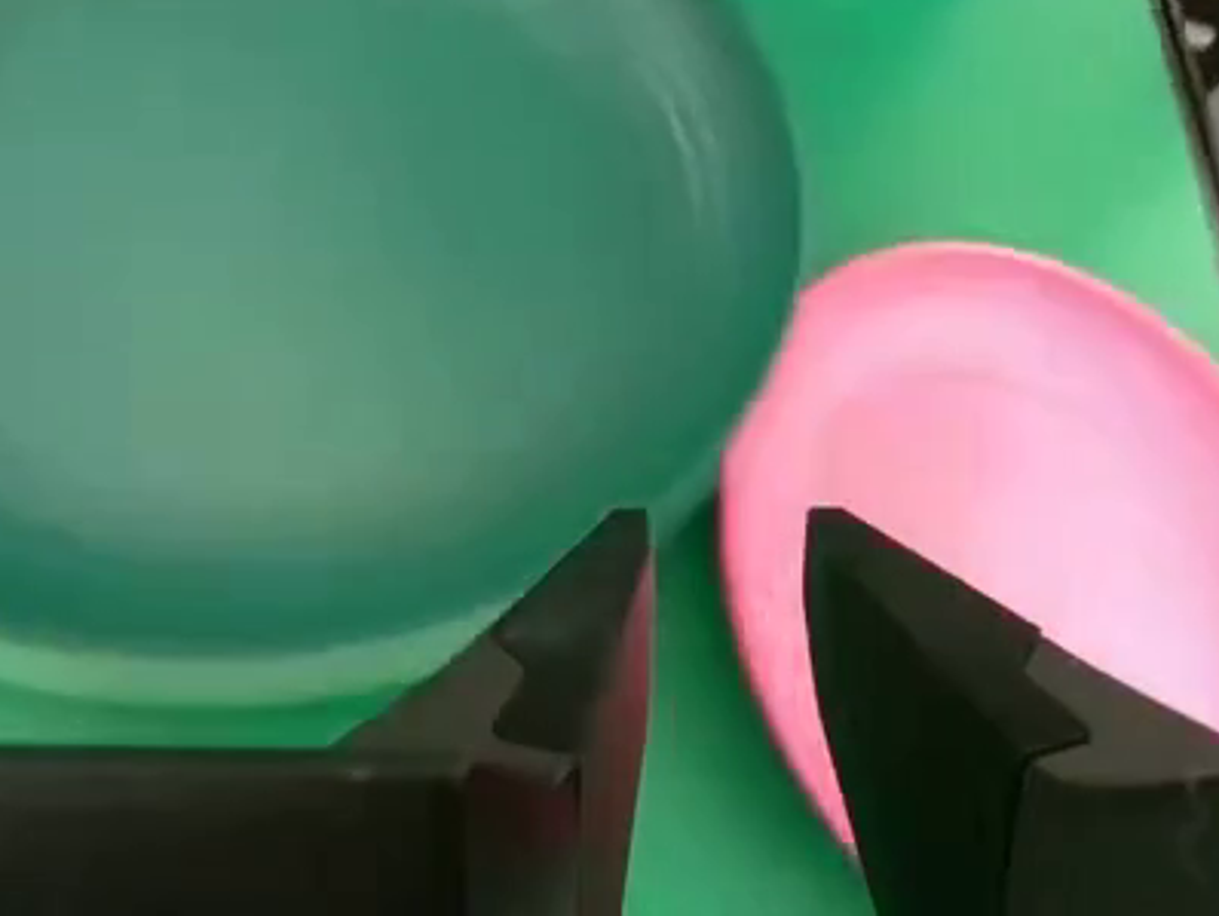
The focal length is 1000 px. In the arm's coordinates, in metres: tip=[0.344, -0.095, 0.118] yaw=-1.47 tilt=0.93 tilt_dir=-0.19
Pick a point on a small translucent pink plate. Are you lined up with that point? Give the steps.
Small translucent pink plate: at (993, 408)
Going straight down, the gripper lands at: (494, 726)
Error right in the image ≈ 0.146 m
Error up in the image ≈ 0.101 m
Image right, in the arm's axes = (cos(yaw), sin(yaw)) = (cos(-1.47), sin(-1.47)) = (0.101, -0.995)
Image up, in the arm's axes = (-sin(yaw), cos(yaw)) = (0.995, 0.101)
Move = error right × image right + error up × image up = 0.146 × (0.101, -0.995) + 0.101 × (0.995, 0.101) = (0.115, -0.135) m
New position = tip + move = (0.344, -0.095) + (0.115, -0.135) = (0.459, -0.230) m
Length of the move = √(0.115² + (-0.135)²) = 0.177 m
Lined up (within 0.02 m)? 0.177 ≥ 0.02, so no
